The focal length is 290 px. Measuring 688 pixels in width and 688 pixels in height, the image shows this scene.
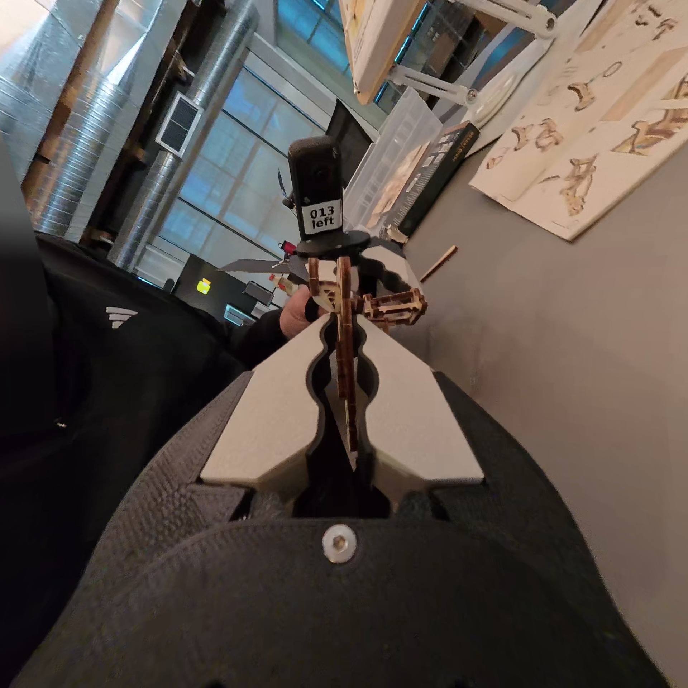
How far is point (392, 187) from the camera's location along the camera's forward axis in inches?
26.05

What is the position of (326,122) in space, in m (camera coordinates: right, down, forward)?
(-0.291, -3.639, 4.740)

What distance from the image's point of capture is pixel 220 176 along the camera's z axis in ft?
15.42

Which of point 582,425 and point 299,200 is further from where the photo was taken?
point 299,200

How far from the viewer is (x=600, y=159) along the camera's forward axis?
0.615ft

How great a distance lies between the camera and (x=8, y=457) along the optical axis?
191 mm

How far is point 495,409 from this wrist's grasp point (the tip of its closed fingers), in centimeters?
10.4

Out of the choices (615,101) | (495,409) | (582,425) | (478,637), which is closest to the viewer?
(478,637)

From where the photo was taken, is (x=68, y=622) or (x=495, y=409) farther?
(x=495, y=409)

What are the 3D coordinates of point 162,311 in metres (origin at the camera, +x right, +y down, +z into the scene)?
(-0.211, -0.038, 0.336)

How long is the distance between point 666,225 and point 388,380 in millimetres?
159

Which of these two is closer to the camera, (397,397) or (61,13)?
(397,397)

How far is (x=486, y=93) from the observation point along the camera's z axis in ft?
1.44

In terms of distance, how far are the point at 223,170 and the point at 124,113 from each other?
6.610 ft

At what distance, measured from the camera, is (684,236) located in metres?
0.13

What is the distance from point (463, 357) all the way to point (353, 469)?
5.79 inches

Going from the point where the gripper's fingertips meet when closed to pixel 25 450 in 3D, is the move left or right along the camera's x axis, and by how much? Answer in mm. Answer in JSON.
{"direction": "left", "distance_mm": 219}

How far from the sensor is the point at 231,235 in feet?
16.31

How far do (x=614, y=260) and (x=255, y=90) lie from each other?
19.936 ft

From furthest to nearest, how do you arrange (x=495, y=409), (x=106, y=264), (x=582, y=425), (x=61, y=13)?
(x=61, y=13) → (x=106, y=264) → (x=495, y=409) → (x=582, y=425)

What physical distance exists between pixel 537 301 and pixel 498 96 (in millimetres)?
367

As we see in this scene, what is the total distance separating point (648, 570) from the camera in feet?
0.30

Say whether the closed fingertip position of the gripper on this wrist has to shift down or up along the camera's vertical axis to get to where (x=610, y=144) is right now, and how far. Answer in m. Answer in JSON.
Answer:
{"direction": "up", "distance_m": 0.114}

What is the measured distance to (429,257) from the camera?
0.35 m

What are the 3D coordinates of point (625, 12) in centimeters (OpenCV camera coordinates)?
(20.6, -24.3, 21.1)

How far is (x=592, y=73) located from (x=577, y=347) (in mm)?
230

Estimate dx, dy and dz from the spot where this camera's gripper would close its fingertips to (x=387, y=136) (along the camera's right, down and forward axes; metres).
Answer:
(0.088, -0.405, 0.431)
